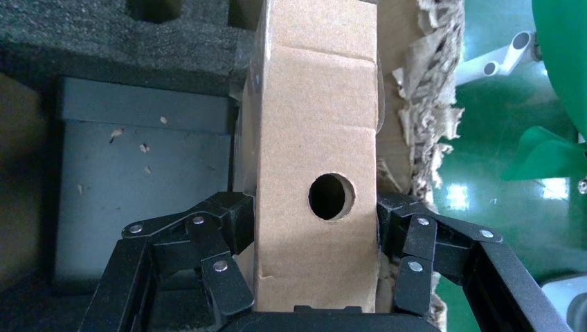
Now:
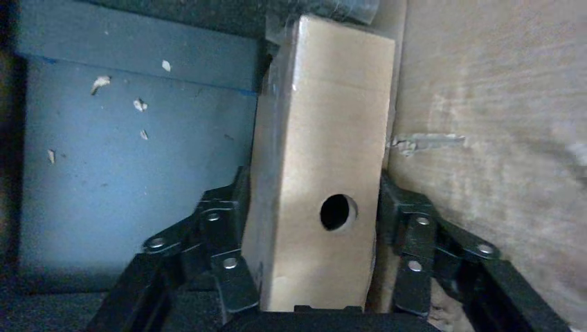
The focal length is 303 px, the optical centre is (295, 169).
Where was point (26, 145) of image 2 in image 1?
[63, 182]
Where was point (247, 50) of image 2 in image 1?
[220, 105]
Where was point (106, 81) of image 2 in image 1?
[120, 133]
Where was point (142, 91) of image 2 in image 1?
[146, 138]
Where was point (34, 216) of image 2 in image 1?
[67, 234]
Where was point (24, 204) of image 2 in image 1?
[60, 225]
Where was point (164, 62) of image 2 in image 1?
[161, 117]
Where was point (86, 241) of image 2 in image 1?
[104, 252]
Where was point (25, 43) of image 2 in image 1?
[66, 112]
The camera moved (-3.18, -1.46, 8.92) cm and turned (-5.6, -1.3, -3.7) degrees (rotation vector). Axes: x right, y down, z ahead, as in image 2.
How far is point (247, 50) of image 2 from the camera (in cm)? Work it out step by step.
Same point in image 1: (220, 105)
Lens distortion: small
Without the rotation = (220, 105) rotated by (5.6, 1.3, 3.7) degrees = (231, 69)
Shift in y = 69 − 50 = 19 px
Pixels from centre = 69 − 169 = -100 px
Depth = (focal length × move down − pixels from centre × move ahead) / shift = (303 × (-1.46) − (-100) × 8.92) / 19 = (-442.38 − (-892)) / 19 = 449.62 / 19 = 23.7 cm
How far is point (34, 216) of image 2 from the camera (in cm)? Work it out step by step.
Same point in image 1: (67, 234)
Lens distortion: small
Without the rotation = (67, 234) rotated by (5.6, 1.3, 3.7) degrees = (78, 189)
Shift in x = 78 − 34 = 44 px
Pixels from centre = 78 − 295 = -217 px
Depth = (focal length × move right − pixels from centre × move ahead) / shift = (303 × (-3.18) − (-217) × 8.92) / 44 = (-963.54 − (-1935.64)) / 44 = 972.1 / 44 = 22.1 cm
